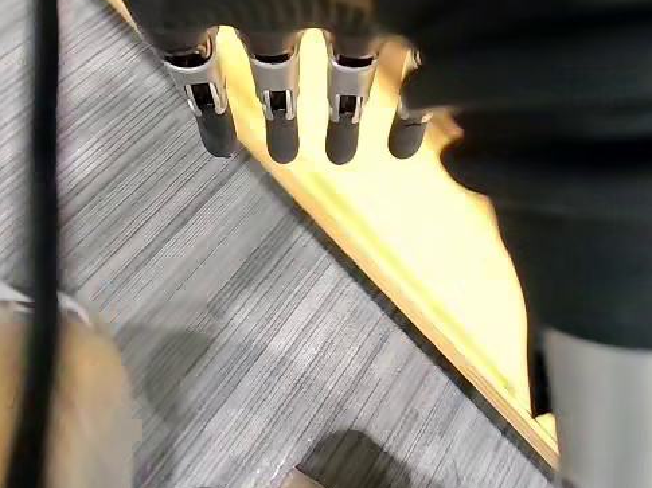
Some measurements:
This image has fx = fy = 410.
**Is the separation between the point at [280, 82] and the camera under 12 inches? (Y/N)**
Y

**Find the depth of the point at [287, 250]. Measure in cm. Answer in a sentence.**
The point at [287, 250] is at a depth of 60.4 centimetres.

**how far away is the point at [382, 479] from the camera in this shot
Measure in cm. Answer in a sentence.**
In camera coordinates, the point at [382, 479] has a depth of 65.9 centimetres.

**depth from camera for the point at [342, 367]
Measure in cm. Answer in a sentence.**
The z-distance from the camera to the point at [342, 367] is 63.8 centimetres.

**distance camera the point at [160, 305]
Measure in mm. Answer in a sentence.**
The distance from the camera to the point at [160, 305] is 521 millimetres.

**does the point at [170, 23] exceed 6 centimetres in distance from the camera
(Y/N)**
Y

